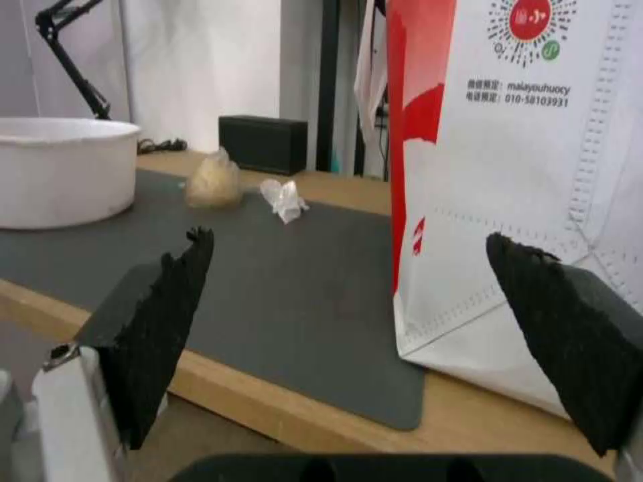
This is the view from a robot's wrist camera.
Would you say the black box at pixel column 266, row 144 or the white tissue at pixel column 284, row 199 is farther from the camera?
black box
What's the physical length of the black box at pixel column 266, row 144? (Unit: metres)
0.226
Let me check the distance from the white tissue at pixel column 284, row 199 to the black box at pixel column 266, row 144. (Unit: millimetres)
312
